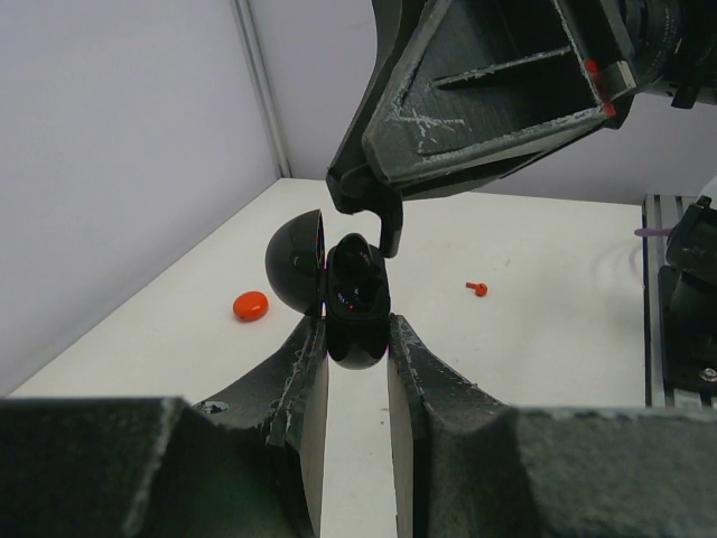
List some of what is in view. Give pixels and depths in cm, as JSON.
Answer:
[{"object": "round red disc", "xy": [249, 305], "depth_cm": 60.5}, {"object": "short stem", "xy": [476, 288], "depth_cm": 58.1}, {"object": "glossy black egg-shaped charging case", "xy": [359, 286], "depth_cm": 13.4}, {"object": "white table", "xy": [538, 336], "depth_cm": 50.5}]

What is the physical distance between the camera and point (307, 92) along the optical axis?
2.895 ft

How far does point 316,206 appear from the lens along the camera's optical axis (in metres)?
0.850

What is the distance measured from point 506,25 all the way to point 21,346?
69.3 cm

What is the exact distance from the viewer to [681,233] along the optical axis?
421 millimetres

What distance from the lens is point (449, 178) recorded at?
0.438 feet

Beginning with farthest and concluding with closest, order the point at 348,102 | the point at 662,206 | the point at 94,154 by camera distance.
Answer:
1. the point at 348,102
2. the point at 662,206
3. the point at 94,154

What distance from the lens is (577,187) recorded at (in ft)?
2.495

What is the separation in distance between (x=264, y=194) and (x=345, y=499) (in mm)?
679

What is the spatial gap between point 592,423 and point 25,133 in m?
0.707

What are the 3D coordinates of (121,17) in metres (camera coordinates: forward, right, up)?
(0.637, -0.348, 0.376)

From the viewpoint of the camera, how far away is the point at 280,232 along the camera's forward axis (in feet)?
0.460

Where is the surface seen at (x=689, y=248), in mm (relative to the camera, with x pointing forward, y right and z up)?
(416, 317, 24)

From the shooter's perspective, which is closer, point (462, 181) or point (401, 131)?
point (401, 131)

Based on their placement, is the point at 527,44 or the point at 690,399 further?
the point at 690,399

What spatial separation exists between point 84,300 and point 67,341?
0.204 feet

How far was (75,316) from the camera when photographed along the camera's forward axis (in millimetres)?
644

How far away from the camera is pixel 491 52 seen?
136 mm
